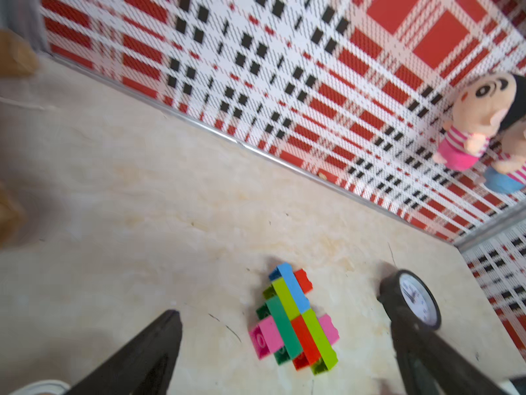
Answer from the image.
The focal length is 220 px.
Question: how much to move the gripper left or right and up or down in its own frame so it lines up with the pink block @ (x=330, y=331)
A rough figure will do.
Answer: Right 6 centimeters, down 19 centimeters.

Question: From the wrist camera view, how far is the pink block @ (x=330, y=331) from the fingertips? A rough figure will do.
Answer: 23 centimeters.

